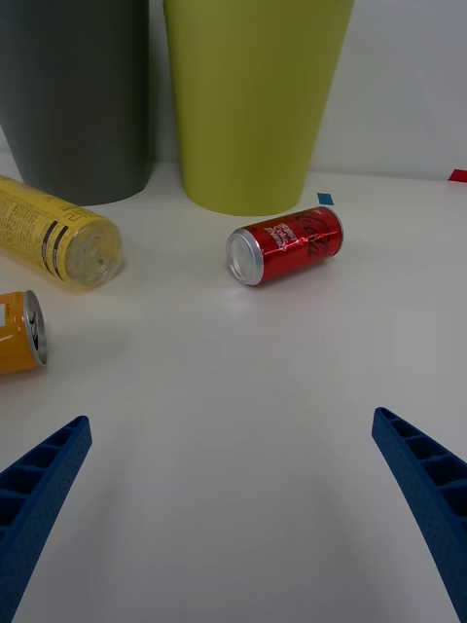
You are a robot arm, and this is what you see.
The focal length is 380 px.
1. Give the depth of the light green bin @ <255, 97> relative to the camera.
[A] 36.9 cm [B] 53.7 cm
A
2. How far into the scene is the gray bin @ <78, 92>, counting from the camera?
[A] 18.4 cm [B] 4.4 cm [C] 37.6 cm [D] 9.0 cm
C
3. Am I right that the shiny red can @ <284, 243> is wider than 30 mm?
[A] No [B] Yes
B
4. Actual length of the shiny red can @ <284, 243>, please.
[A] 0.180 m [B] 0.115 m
B
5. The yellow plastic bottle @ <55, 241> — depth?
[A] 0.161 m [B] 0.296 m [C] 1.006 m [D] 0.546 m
B
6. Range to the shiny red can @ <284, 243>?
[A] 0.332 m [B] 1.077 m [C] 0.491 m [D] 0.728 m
A
